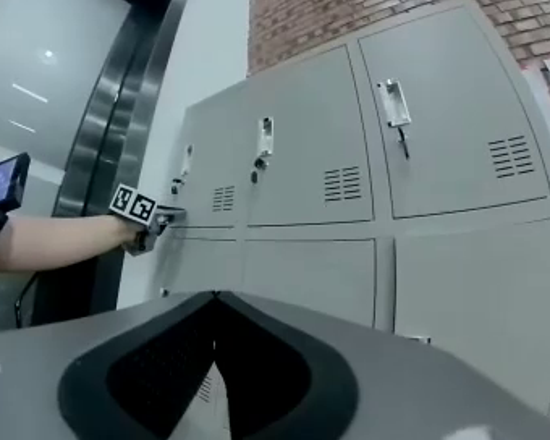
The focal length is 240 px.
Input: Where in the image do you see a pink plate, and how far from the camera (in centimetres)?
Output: Not visible.
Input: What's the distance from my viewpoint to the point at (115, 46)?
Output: About 71.2 cm.
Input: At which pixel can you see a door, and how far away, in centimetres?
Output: (220, 165), 62.2 cm
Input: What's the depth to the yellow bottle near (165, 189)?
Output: Can't see any yellow bottle.
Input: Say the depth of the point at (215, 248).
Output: About 57.2 cm.
